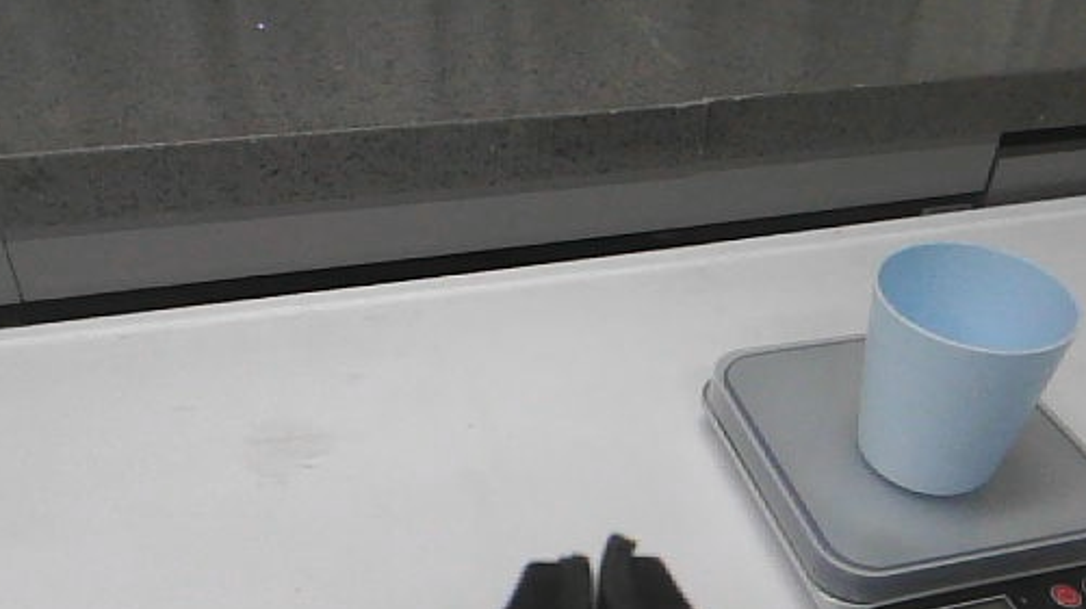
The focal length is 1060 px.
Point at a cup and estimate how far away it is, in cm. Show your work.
Location: (972, 324)
Endpoints: (928, 492), (989, 250)
Size in the image = √((989 - 928)² + (492 - 250)²) = 250 px
Real size ≈ 10.1 cm
Distance from the camera = focal length × real size / size in the image = 1060 × 10.1 / 250 = 42.8 cm
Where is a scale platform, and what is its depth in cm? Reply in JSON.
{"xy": [1015, 594], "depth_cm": 41.7}
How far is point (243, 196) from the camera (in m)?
0.549
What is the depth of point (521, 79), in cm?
61.1
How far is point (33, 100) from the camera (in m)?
0.553
